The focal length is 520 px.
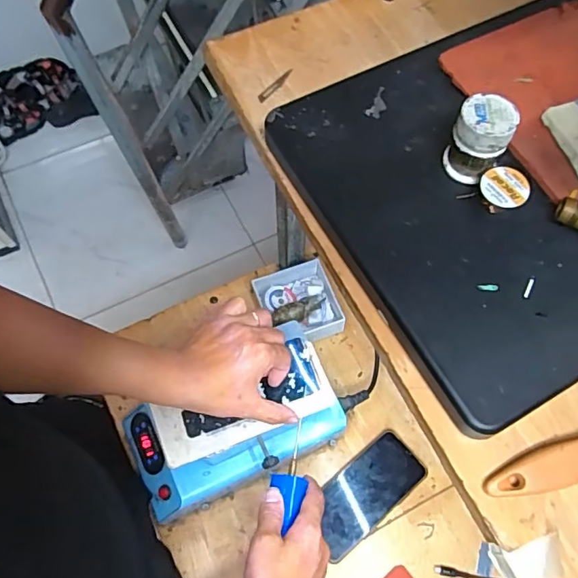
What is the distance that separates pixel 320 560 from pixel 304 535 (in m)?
0.026

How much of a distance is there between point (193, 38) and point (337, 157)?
1189 millimetres

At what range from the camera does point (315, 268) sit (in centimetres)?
75.2

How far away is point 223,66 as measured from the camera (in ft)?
1.378

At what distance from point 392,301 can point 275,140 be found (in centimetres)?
14.1

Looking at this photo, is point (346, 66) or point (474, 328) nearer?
point (474, 328)

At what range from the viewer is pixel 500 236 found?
32.1 cm

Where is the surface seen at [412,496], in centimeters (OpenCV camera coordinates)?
(15.8, 26.5, 63.8)

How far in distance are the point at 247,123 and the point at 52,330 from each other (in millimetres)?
222

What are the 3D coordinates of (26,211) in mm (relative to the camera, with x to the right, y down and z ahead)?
(-781, -228, 1645)

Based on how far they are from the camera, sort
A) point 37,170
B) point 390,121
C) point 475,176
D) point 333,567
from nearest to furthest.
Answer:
point 475,176 → point 390,121 → point 333,567 → point 37,170

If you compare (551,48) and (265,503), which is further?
(265,503)

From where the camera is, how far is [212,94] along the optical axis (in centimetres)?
134.4

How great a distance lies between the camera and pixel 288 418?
541 millimetres

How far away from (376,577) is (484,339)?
440 millimetres

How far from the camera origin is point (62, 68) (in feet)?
5.876

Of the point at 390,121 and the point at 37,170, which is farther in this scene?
the point at 37,170

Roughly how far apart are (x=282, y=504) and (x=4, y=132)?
166.3 cm

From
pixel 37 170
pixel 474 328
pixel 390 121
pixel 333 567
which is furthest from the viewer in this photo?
pixel 37 170

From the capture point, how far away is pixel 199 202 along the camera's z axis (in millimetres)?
1678

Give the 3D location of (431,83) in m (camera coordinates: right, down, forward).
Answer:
(0.103, -0.147, 0.378)

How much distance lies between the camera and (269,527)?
1.510 ft

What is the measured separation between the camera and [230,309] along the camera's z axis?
54.6 centimetres
